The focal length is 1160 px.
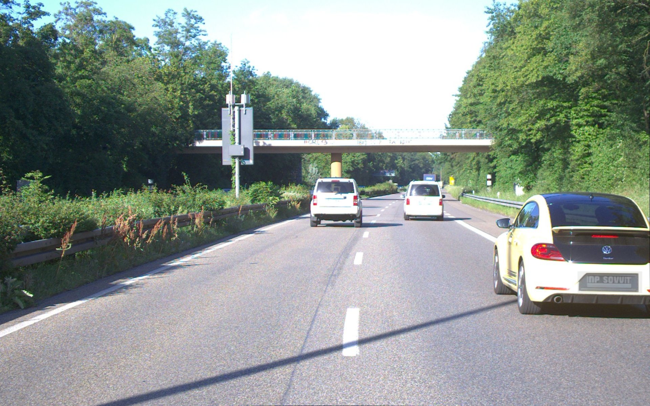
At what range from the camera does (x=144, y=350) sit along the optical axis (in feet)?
34.8

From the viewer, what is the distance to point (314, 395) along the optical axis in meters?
8.48

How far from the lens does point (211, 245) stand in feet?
89.4

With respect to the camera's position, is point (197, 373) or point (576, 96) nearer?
point (197, 373)

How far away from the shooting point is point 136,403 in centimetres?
804

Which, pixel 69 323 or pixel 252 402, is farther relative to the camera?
pixel 69 323

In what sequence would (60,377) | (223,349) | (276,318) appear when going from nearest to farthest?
(60,377), (223,349), (276,318)

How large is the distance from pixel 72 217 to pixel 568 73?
40.3m

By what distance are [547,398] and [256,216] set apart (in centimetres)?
3270

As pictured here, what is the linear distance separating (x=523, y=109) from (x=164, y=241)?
167 feet

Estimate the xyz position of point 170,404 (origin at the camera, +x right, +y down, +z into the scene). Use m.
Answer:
(-1.05, 1.41, 7.99)

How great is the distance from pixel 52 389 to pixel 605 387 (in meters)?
4.19

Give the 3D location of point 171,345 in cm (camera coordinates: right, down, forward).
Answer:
(-141, 136, 1081)

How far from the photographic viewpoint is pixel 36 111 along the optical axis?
199 ft

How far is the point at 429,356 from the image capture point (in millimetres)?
10441

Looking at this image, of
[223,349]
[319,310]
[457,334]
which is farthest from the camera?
[319,310]

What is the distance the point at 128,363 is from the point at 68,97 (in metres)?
55.2

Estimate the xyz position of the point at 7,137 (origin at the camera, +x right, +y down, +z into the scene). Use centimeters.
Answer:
(-1880, -362, 6908)

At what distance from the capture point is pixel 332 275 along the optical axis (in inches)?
753

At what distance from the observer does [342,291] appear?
16433 millimetres

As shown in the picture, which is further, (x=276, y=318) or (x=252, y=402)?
(x=276, y=318)

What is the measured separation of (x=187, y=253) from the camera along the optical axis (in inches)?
953

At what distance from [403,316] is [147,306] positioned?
10.5 ft
